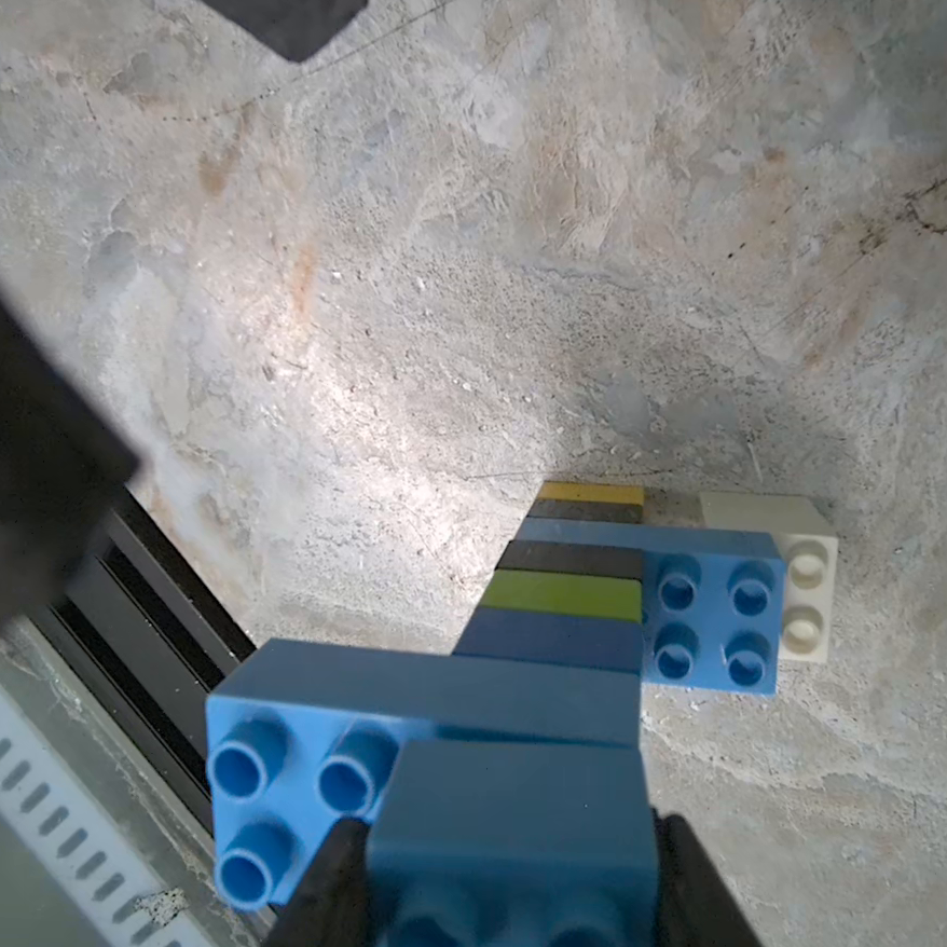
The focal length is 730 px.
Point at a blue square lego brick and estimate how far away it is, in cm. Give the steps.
Position in the image: (517, 835)
Opposite edges: (373, 914), (653, 920)
Apparent size = √((653 − 373)² + (920 − 914)²) = 280 px
True size ≈ 3.0 cm
Distance from the camera = focal length × true size / apparent size = 730 × 3.0 / 280 = 7.8 cm
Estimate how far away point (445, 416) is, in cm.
23.2
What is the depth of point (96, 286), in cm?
24.1
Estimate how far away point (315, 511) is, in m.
0.245
